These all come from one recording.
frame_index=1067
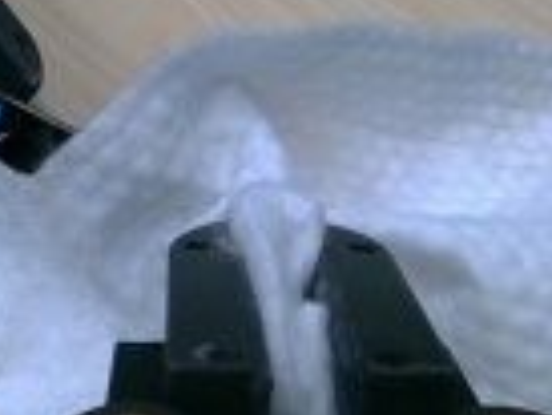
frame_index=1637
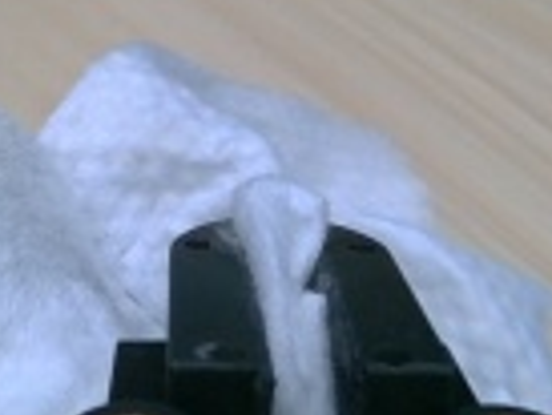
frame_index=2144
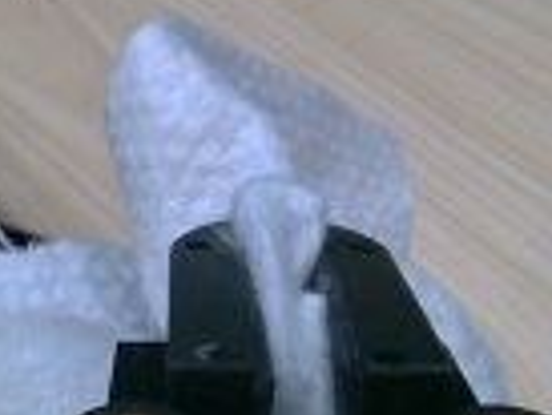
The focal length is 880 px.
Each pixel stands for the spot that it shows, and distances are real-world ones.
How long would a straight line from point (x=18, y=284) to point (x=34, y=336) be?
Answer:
0.8 cm.
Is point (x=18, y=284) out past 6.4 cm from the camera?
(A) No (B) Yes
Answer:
B
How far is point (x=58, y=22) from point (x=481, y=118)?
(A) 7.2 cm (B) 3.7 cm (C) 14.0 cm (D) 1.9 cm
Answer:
C
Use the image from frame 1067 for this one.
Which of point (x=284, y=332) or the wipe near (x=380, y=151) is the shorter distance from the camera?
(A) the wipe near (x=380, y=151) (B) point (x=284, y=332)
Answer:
B
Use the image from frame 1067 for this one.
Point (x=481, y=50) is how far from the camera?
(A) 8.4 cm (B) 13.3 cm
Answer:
B
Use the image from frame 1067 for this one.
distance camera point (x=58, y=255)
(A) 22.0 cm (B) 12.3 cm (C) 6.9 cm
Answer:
B
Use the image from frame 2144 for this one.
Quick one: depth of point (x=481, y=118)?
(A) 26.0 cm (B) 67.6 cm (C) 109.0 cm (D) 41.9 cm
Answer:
A
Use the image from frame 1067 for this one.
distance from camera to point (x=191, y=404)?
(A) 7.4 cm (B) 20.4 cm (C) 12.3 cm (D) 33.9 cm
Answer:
A
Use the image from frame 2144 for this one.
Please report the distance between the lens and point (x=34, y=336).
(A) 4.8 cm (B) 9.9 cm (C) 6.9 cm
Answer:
B
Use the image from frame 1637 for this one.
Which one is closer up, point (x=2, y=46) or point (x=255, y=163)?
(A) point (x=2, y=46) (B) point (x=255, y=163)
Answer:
B
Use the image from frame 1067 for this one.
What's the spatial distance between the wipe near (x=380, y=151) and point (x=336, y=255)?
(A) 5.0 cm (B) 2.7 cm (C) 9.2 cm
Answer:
A
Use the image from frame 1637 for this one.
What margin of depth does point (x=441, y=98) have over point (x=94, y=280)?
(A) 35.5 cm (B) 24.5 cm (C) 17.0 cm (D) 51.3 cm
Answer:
C
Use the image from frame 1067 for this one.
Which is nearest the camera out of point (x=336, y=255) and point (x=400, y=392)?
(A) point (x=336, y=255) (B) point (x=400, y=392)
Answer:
B
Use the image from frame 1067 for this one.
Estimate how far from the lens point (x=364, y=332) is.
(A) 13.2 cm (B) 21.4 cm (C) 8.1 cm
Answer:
C
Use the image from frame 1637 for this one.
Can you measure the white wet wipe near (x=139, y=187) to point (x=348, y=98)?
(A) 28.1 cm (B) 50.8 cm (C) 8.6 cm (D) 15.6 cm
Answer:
D
